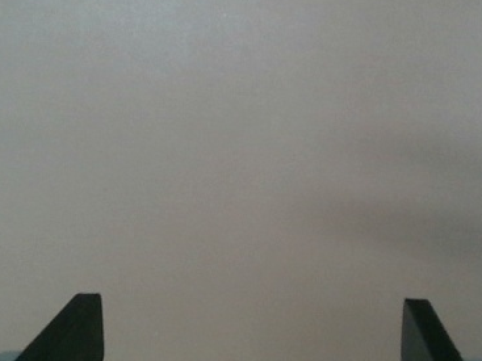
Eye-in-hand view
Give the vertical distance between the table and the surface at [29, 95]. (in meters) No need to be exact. It's 0.00 m up.
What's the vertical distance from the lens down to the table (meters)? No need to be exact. The camera is at 0.60 m.
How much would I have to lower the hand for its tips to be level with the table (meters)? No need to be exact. The tips are 0.45 m up.
